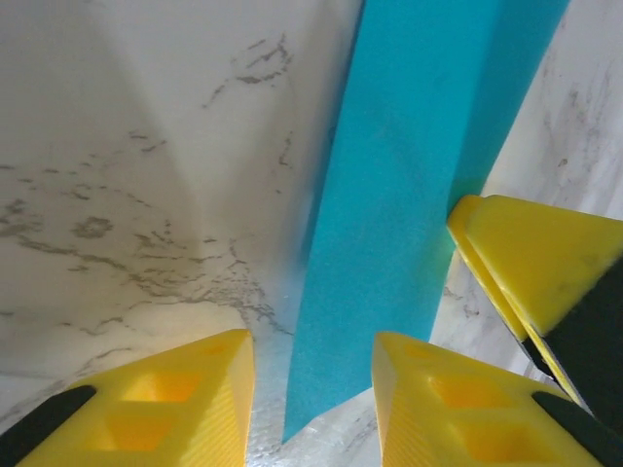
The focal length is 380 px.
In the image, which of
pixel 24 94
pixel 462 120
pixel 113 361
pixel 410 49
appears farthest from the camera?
pixel 462 120

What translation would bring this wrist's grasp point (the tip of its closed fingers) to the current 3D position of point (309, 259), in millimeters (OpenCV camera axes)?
(-1, -22, 10)

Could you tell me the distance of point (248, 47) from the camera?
0.234 feet

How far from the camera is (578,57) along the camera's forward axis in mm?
186

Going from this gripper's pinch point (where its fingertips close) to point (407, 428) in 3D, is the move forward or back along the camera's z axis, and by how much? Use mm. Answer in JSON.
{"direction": "back", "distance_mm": 31}

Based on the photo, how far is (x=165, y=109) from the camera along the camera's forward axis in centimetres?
6.5

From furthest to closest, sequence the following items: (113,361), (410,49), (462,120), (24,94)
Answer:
(462,120)
(410,49)
(113,361)
(24,94)

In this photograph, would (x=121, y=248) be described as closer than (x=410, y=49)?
Yes

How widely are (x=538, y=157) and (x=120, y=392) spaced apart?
21.5cm

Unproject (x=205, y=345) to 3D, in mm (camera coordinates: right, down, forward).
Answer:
(-22, 24, 80)

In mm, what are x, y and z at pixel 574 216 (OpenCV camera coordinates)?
(69, -4, 98)

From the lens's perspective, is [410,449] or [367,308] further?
[367,308]

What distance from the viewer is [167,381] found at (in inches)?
2.76

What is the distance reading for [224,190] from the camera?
0.08m

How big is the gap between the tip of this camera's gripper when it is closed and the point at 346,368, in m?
0.05

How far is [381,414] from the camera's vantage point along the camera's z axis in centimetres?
8.5

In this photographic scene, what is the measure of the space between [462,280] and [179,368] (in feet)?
0.51

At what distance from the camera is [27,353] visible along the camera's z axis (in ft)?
0.21

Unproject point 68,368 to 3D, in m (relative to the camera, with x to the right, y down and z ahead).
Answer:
(-0.045, 0.026, 0.071)

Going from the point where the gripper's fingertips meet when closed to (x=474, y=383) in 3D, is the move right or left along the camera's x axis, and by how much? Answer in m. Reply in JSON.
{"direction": "right", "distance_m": 0.029}

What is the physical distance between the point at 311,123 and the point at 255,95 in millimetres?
16

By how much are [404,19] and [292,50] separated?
0.120 feet

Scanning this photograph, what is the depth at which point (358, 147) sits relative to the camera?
10.1 cm

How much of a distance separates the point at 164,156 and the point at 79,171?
0.045ft

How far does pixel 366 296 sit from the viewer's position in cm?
12.9

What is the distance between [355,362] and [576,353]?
0.07 metres

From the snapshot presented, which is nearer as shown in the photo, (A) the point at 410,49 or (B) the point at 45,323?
(B) the point at 45,323
